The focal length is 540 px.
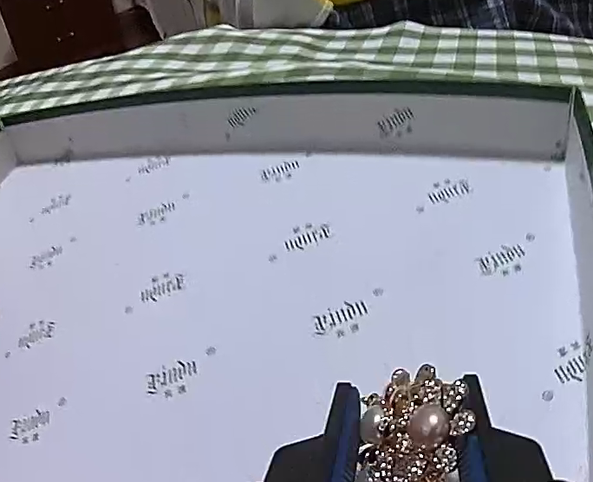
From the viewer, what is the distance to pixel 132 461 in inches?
5.88

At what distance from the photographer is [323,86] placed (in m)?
0.23

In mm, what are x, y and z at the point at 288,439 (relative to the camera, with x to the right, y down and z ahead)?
(-4, 56, 144)

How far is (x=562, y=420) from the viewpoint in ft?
0.42

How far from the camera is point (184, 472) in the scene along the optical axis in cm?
14.4

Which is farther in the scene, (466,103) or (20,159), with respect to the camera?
(20,159)

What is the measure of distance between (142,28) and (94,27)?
0.24 metres

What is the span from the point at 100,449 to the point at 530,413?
0.436 ft

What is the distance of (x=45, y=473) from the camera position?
5.96 inches

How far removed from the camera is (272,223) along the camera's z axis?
0.21 metres

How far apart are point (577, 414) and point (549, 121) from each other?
0.13m

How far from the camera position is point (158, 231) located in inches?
8.98

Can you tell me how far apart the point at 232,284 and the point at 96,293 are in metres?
0.06

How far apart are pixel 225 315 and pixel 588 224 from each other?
128 millimetres

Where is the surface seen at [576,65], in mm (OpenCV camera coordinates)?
(188, -126, 317)

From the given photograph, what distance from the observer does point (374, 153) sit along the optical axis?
235 millimetres

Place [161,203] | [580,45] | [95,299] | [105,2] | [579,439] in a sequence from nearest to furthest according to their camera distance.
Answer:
[579,439] → [95,299] → [161,203] → [580,45] → [105,2]

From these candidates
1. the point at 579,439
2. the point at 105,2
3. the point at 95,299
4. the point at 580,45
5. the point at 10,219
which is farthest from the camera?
the point at 105,2

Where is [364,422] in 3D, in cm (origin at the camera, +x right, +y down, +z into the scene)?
(1.6, 4.4, 12.4)

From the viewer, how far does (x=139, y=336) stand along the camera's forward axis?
18.6 centimetres

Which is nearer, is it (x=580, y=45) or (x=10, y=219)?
(x=10, y=219)

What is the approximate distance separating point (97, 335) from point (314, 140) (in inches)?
5.03

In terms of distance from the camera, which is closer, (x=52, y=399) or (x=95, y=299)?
(x=52, y=399)
